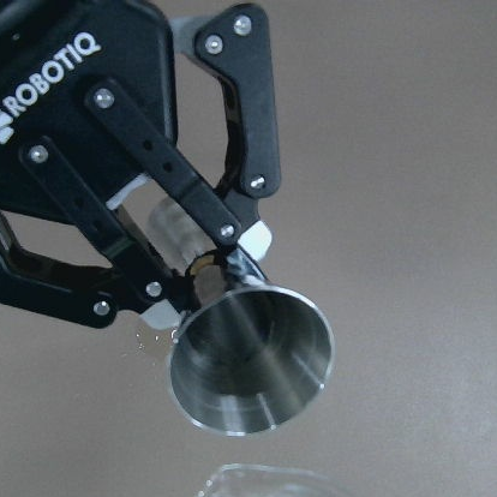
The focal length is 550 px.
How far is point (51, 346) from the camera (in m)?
0.383
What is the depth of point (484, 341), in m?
0.427
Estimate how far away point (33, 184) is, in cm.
17.4
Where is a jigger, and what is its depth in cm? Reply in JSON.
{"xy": [252, 353], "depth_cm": 18.1}
